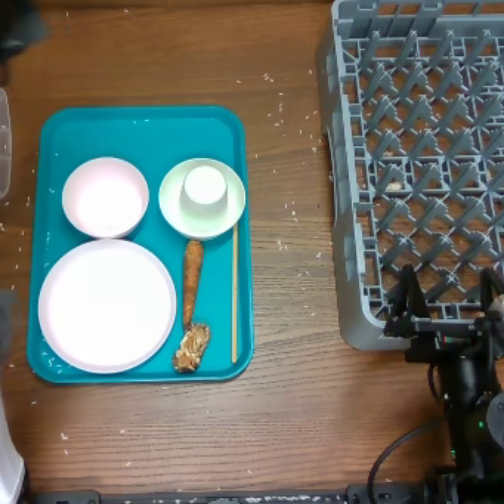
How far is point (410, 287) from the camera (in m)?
0.713
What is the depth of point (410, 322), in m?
0.682
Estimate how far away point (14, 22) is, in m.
0.541
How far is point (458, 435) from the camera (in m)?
0.664
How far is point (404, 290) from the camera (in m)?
0.739
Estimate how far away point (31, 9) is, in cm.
66.6
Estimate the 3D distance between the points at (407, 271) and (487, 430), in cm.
19.3
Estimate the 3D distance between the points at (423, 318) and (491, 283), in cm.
11.7
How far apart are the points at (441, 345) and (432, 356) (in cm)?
4.0
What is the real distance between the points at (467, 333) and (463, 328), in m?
0.006
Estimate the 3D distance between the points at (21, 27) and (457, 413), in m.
0.577
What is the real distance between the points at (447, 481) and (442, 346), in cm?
12.9
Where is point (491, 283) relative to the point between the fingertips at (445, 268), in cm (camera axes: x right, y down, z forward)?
4.8, 1.6, -0.7
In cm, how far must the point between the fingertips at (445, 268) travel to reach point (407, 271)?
5.3
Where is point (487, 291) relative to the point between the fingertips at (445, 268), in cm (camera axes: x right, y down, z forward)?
4.7, 2.6, 0.2
